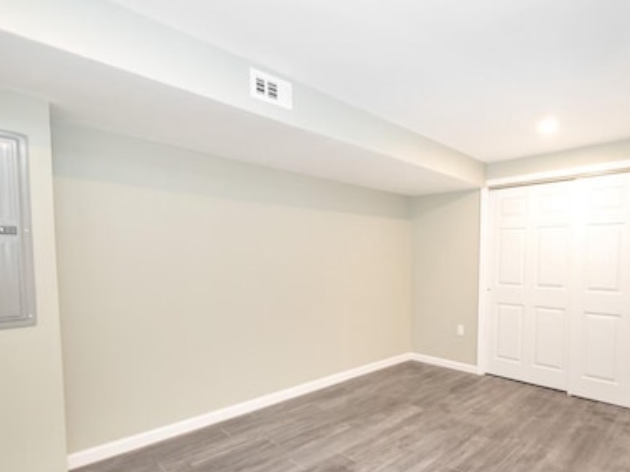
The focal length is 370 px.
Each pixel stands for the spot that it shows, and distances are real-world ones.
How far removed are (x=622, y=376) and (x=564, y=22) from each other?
288 cm

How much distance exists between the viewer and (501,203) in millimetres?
3705

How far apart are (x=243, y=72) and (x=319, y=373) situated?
2718mm

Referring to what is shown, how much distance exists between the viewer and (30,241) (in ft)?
7.43

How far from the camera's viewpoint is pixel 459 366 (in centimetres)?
391

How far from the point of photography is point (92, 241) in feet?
8.96

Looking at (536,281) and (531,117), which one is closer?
(531,117)

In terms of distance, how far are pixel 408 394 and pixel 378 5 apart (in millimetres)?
3062

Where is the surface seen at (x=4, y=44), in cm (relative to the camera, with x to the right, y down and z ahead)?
(-113, -71, 180)

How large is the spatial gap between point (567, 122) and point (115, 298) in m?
3.49

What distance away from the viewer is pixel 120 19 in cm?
194

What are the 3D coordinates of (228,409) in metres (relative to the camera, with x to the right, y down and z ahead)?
(-0.64, 1.44, 3.09)

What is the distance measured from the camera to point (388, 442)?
2439 mm

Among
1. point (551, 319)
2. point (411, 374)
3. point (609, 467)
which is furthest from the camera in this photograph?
point (411, 374)

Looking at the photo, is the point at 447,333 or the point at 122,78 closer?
the point at 122,78

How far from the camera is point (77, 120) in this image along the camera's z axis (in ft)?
8.68

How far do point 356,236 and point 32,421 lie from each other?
285 centimetres

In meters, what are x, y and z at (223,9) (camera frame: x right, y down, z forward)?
(-0.35, -0.97, 1.87)

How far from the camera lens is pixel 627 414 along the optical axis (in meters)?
2.46

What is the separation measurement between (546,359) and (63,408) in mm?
3792

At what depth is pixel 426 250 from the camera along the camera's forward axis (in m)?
4.39

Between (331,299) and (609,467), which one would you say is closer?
(609,467)

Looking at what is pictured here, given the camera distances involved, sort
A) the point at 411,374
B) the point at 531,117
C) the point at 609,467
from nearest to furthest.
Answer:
the point at 609,467 < the point at 531,117 < the point at 411,374
